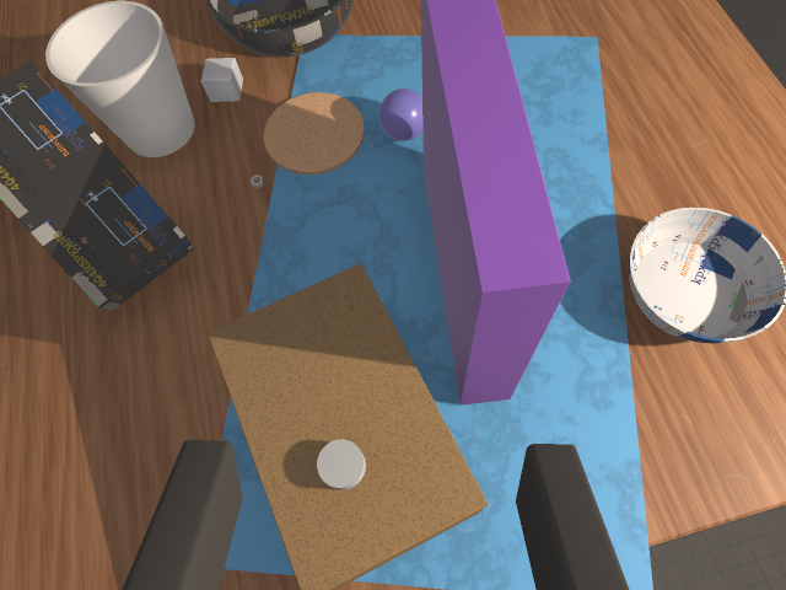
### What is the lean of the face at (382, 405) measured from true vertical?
90°

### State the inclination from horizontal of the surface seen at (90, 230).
25°

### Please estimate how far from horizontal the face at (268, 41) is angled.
83°

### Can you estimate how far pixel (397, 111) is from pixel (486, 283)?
0.278 m

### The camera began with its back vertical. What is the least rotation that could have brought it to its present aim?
65°

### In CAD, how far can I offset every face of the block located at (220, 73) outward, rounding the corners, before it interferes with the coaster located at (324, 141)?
0.041 m

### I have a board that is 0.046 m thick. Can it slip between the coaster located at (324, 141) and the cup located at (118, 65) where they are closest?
yep

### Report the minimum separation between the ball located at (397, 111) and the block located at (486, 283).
0.026 m

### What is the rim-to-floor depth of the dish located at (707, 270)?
0.029 m

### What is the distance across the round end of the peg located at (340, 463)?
0.025 m

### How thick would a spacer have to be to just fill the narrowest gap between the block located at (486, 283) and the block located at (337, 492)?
0.024 m

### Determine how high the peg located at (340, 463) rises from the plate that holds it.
0.012 m

